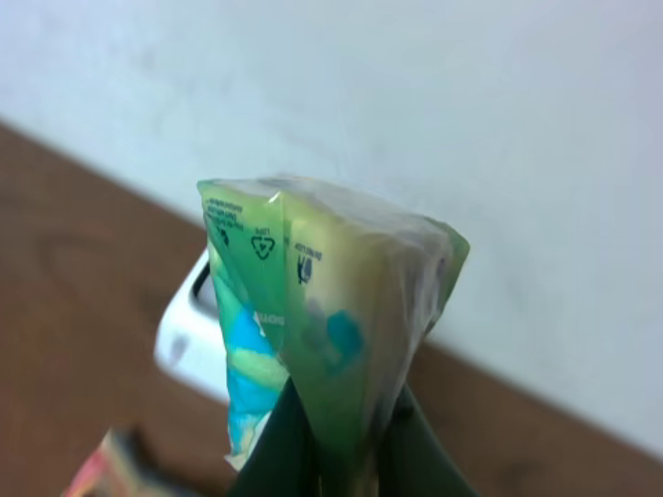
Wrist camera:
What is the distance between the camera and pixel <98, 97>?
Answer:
~40.9 cm
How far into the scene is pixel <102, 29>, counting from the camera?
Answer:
~36.0 cm
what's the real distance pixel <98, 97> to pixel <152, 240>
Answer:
~14.0 cm
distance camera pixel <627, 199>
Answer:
~29.4 cm
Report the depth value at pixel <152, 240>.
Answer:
~41.9 cm
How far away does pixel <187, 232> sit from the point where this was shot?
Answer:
~43.5 cm
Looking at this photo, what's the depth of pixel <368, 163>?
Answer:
~34.8 cm
